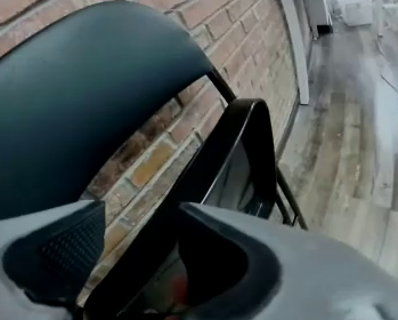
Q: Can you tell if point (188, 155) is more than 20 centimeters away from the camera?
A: Yes
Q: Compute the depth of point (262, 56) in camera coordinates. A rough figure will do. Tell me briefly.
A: Point (262, 56) has a depth from the camera of 60 centimeters.
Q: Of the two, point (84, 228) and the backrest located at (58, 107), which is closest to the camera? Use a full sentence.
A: Of point (84, 228) and the backrest located at (58, 107), the lower depth value goes to point (84, 228).
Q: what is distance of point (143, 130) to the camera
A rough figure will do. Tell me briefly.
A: The image puts point (143, 130) at a depth of 29 centimeters.
